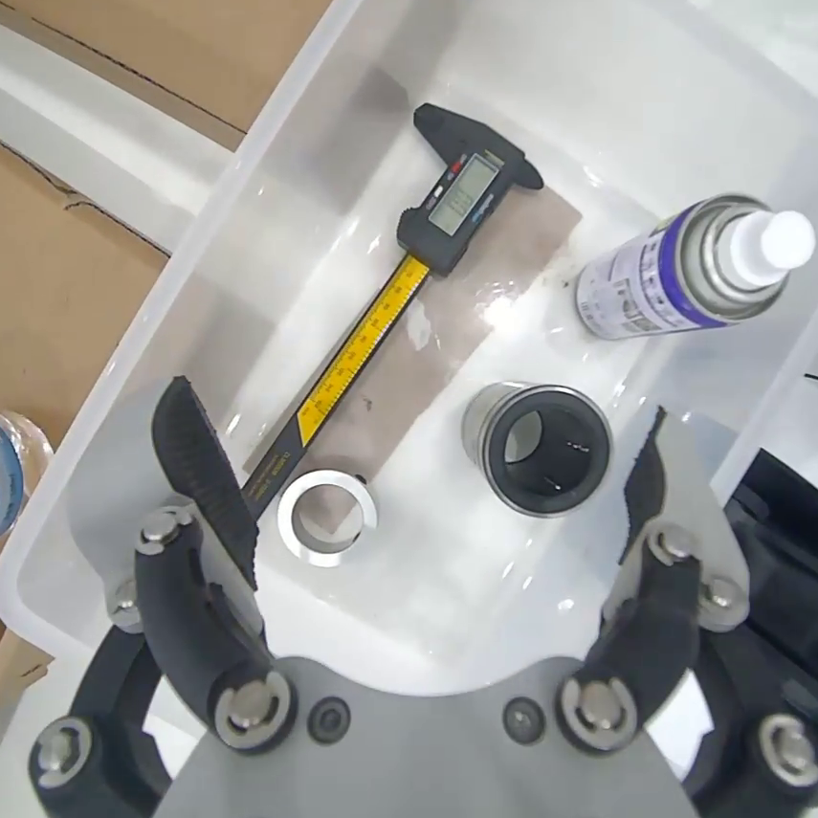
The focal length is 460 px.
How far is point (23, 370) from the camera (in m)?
0.23
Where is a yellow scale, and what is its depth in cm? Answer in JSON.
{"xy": [391, 311], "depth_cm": 23.1}
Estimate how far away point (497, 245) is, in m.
0.24
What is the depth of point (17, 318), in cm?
23.0
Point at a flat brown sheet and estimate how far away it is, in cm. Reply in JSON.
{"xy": [523, 249], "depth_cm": 24.1}
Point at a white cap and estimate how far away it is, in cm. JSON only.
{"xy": [764, 250], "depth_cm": 13.1}
